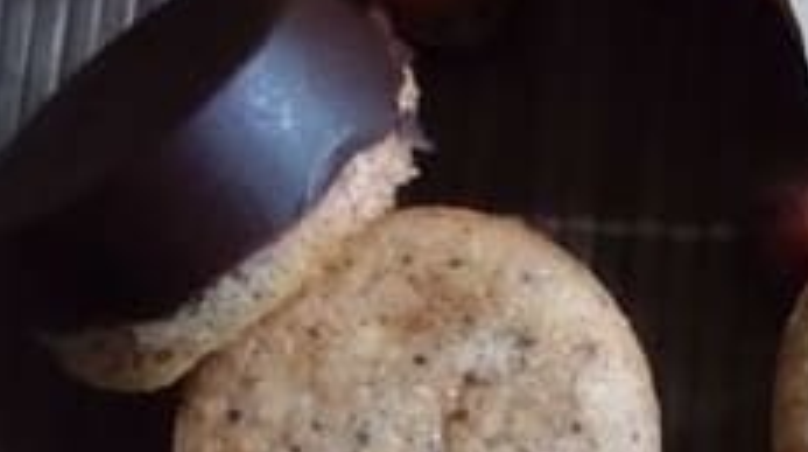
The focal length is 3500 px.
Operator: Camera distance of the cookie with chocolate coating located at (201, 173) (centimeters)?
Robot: The camera is 37.0 centimeters from the cookie with chocolate coating located at (201, 173).
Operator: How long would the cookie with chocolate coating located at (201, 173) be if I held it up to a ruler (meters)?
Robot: It's about 0.049 meters long.
